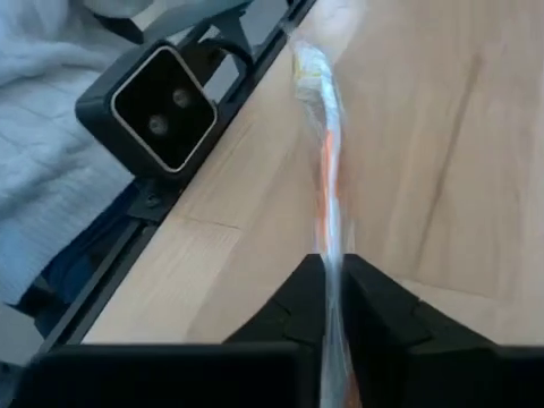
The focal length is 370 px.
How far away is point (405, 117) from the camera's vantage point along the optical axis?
141 millimetres

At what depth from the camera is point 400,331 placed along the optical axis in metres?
0.060

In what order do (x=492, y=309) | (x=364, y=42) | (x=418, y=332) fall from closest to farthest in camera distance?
(x=418, y=332) → (x=492, y=309) → (x=364, y=42)

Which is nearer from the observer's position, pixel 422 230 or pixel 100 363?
pixel 100 363

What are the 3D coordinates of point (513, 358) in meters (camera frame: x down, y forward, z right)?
(0.015, 0.033, 0.023)

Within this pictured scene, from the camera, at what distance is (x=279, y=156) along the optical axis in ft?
0.508

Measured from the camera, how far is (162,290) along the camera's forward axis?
136mm

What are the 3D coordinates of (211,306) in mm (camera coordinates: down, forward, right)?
(34, 124, -20)

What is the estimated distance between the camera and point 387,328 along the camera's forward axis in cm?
6.4

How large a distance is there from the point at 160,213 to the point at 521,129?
14.2cm

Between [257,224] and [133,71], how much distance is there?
85 mm

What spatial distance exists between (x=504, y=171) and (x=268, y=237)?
0.265ft

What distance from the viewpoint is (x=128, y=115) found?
0.511 ft

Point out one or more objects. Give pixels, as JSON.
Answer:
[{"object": "wrapped orange-and-white toothbrush", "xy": [331, 172]}]

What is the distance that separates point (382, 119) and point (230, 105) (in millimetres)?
82

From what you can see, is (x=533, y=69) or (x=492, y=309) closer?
(x=492, y=309)

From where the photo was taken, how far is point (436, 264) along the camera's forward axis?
10.2 centimetres

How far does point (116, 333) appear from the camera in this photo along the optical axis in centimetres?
13.3
